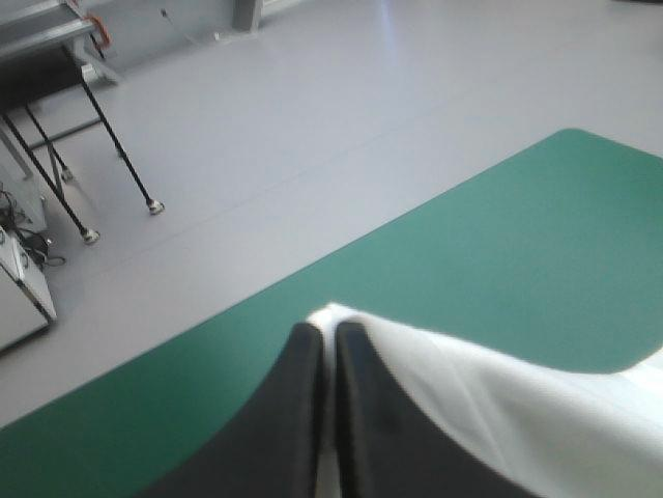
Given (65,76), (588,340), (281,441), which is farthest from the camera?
(65,76)

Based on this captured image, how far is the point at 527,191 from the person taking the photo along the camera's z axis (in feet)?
2.967

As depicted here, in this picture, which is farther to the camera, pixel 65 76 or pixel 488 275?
pixel 65 76

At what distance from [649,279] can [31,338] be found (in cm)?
213.4

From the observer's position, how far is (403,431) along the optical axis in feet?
0.243

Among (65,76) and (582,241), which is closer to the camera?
(582,241)

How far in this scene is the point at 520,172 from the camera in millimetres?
953

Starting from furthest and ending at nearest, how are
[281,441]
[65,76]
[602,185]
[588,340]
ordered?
1. [65,76]
2. [602,185]
3. [588,340]
4. [281,441]

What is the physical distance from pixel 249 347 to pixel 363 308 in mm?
182

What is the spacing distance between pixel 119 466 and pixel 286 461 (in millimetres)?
716

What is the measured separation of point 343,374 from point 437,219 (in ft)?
2.744

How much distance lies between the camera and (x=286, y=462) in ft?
0.214

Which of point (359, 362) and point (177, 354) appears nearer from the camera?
point (359, 362)

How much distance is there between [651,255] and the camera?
72.8 cm

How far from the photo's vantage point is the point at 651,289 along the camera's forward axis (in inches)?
26.87

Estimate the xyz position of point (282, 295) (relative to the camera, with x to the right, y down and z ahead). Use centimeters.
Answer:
(-7.5, 11.9, 85.1)

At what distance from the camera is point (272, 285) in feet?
2.870

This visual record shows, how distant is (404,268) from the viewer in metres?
0.830

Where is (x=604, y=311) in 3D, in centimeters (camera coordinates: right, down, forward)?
(36.1, 11.5, 67.4)

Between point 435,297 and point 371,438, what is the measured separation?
0.713 metres

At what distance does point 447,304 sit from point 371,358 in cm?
67.7

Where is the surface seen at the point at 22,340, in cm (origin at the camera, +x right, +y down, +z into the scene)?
(-120.6, 46.4, 204.9)

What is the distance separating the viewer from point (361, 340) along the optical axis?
0.104 meters
